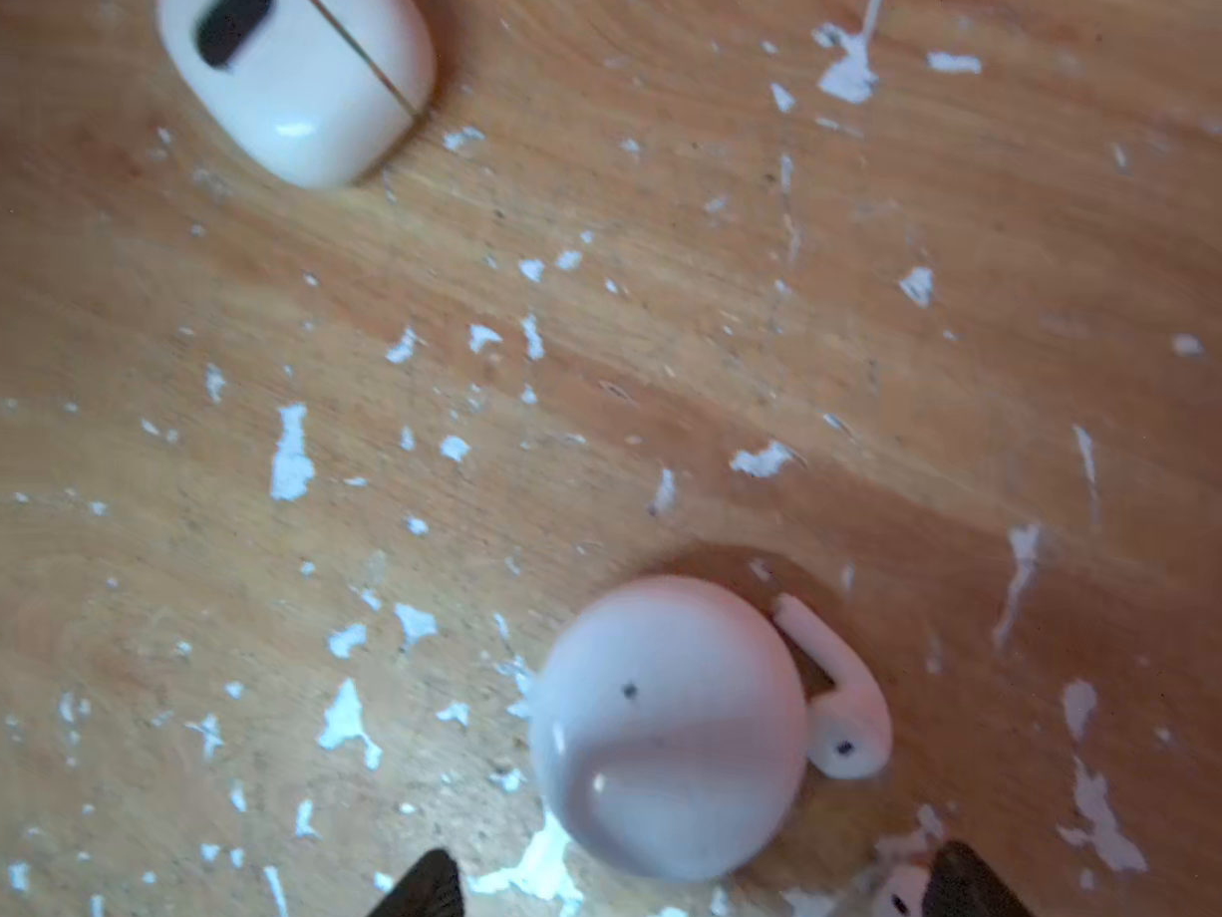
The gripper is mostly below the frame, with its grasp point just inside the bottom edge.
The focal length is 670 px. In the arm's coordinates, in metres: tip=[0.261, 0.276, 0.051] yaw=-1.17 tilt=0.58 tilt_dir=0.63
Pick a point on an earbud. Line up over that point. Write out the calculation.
Earbud: pixel (849, 743)
Where the gripper would land: (705, 831)
Gap right in the picture ≈ 0.025 m
Gap up in the picture ≈ 0.011 m
Picture right, in the arm's axes = (cos(yaw), sin(yaw)) = (cos(-1.17), sin(-1.17)) = (0.390, -0.921)
Picture up, in the arm's axes = (-sin(yaw), cos(yaw)) = (0.921, 0.390)
Move = gap right × picture right + gap up × picture up = 0.025 × (0.390, -0.921) + 0.011 × (0.921, 0.390) = (0.020, -0.019) m
New position = tip + move = (0.261, 0.276) + (0.020, -0.019) = (0.281, 0.257) m
Length of the move = √(0.020² + (-0.019)²) = 0.028 m
Already lined up (within 0.02 m)? 0.028 ≥ 0.02, so no
